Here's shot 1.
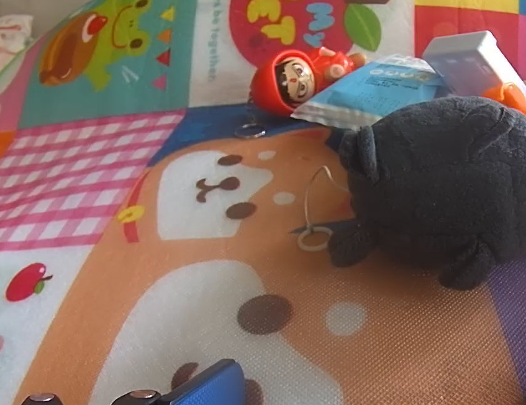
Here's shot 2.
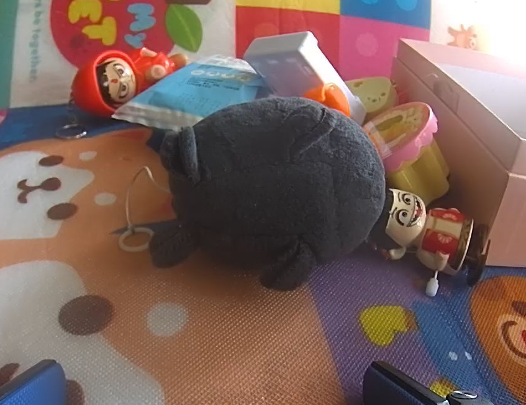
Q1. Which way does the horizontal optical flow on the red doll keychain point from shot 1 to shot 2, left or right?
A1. Left.

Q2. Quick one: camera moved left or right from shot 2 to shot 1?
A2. Left.

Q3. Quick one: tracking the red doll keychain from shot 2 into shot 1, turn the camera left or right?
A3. Right.

